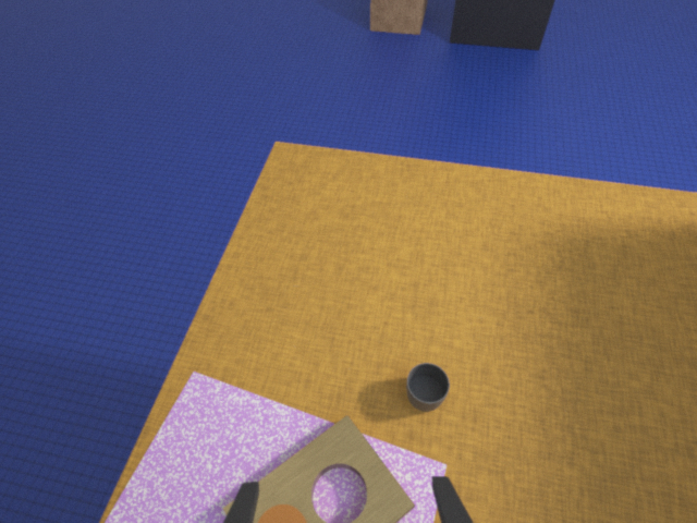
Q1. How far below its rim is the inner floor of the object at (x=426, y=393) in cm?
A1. 2.7 centimetres

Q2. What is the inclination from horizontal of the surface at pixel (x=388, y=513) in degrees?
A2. 0°

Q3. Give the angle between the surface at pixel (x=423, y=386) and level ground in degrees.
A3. 0°

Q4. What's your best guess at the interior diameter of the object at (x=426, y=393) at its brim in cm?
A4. 3.8 centimetres

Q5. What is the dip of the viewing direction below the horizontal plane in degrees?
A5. 54°

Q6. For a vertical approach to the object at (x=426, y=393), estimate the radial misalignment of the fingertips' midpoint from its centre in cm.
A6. 15.2 centimetres

